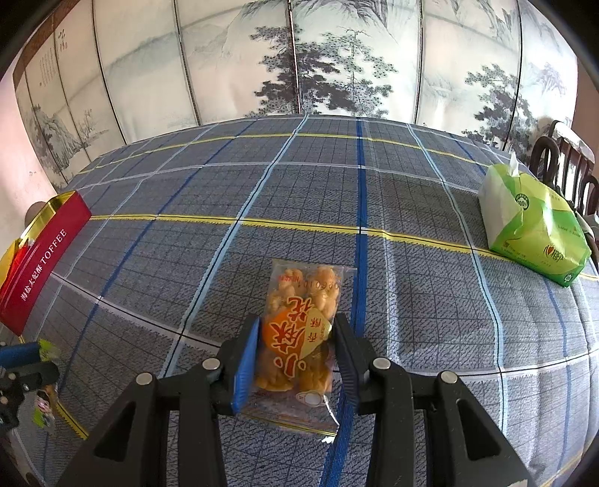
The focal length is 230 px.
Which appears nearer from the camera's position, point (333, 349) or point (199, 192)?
point (333, 349)

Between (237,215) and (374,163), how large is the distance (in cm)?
17.6

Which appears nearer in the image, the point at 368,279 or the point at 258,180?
the point at 368,279

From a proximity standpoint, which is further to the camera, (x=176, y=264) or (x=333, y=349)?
(x=176, y=264)

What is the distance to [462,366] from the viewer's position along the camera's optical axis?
0.098m

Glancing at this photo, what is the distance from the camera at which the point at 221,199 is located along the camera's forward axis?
8.70 inches

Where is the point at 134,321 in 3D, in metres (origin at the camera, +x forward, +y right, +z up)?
(0.135, -0.118, -0.046)

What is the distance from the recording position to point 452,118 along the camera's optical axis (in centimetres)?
67.6

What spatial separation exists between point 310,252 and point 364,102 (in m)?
0.871

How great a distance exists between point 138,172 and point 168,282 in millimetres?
303

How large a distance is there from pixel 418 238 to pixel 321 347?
0.124 metres

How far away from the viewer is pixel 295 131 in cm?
34.3

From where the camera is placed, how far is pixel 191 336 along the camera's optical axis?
0.128 meters

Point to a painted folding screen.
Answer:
(337, 56)

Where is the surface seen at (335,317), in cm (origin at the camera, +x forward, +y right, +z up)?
(11.1, 2.0, -2.9)

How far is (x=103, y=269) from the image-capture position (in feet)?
0.564

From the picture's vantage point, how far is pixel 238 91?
74.9 centimetres

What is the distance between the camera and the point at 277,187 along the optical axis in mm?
225
